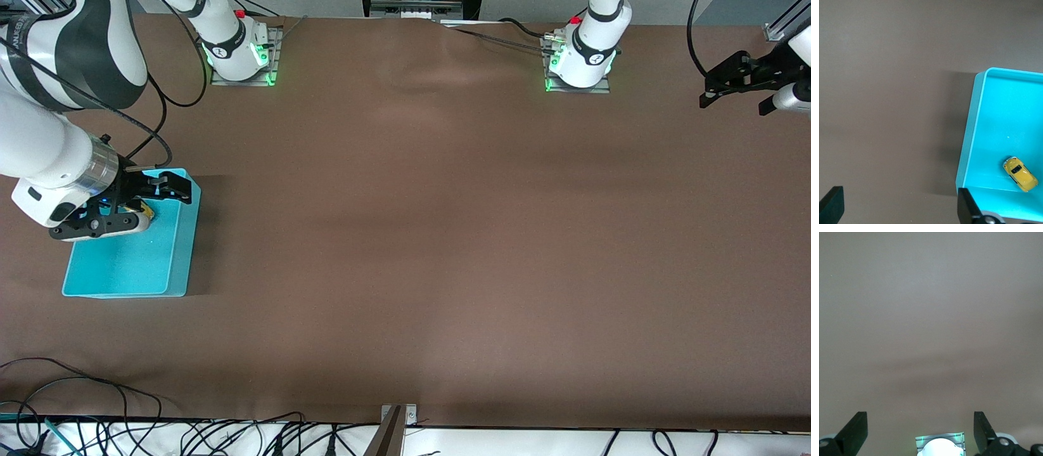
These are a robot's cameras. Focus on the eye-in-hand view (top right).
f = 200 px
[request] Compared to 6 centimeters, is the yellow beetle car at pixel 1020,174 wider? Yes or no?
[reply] no
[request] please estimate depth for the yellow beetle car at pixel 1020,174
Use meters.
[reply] around 0.477 meters
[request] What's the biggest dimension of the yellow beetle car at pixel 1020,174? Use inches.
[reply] around 3.7 inches
